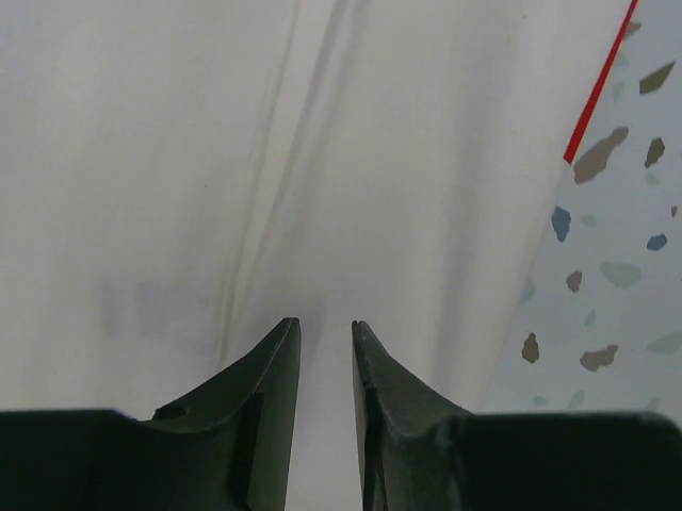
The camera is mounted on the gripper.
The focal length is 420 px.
- I'm aiming for the white fabric located at x=226, y=167: left or right from here?
1: right
2: left
- 2
- How much approach distance remains between the fingertips and the white fabric located at x=226, y=167?
1: 11.0 centimeters
2: 6.5 centimeters
3: 3.9 centimeters
4: 18.4 centimeters
- 2
